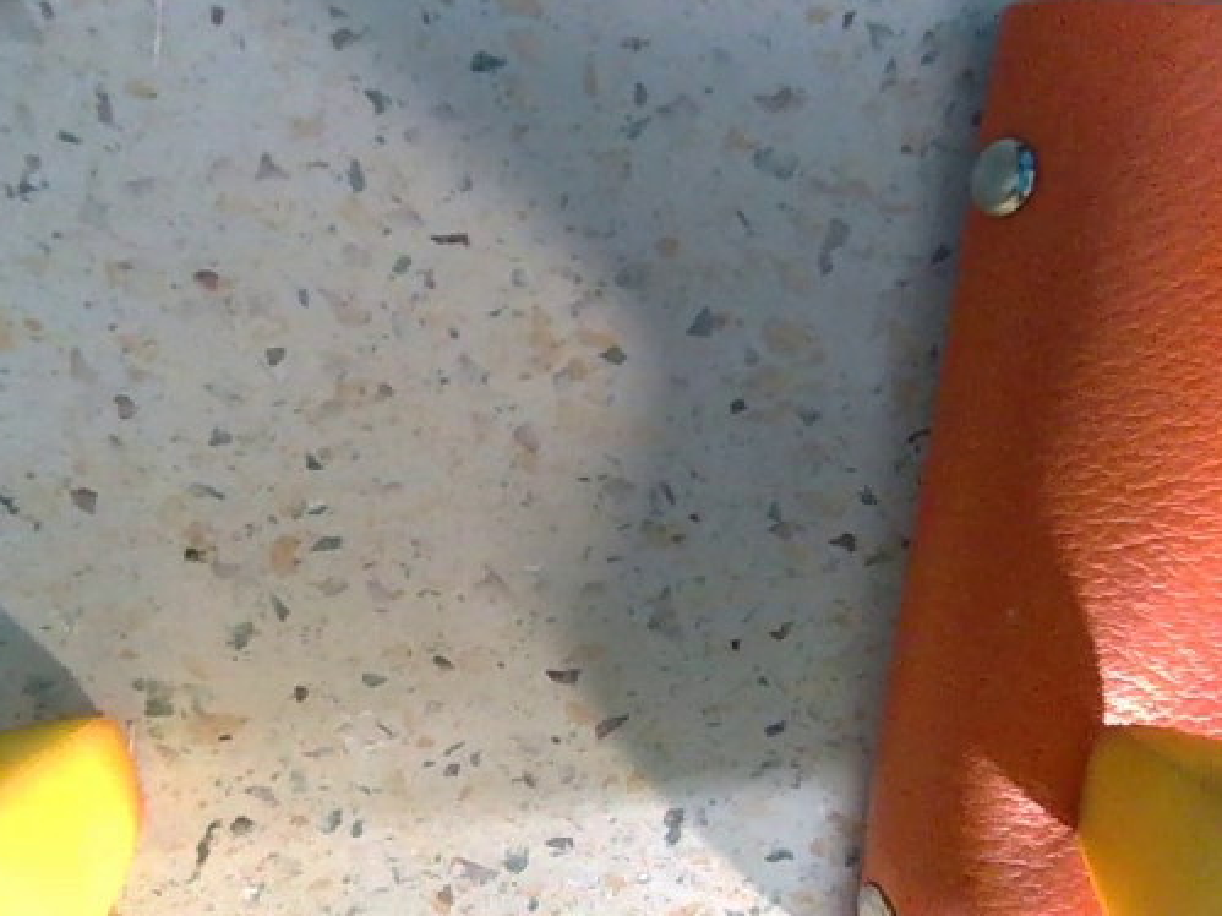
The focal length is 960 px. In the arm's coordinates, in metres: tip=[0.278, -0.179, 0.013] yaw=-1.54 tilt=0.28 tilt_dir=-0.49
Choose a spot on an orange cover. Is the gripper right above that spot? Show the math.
Orange cover: pixel (1144, 530)
Going straight down, the gripper lands at: (593, 746)
Offset right in the image ~ 0.047 m
Offset up in the image ~ 0.027 m
Image right, in the arm's axes = (cos(yaw), sin(yaw)) = (cos(-1.54), sin(-1.54)) = (0.031, -1.000)
Image up, in the arm's axes = (-sin(yaw), cos(yaw)) = (1.000, 0.031)
Move = offset right * image right + offset up * image up = 0.047 * (0.031, -1.000) + 0.027 * (1.000, 0.031) = (0.028, -0.046) m
Goal = tip + move = (0.278, -0.179) + (0.028, -0.046) = (0.306, -0.225) m
Distance to move = sqrt(0.028**2 + (-0.046)**2) = 0.054 m
Lined up (within 0.02 m)? 0.054 >= 0.02, so no
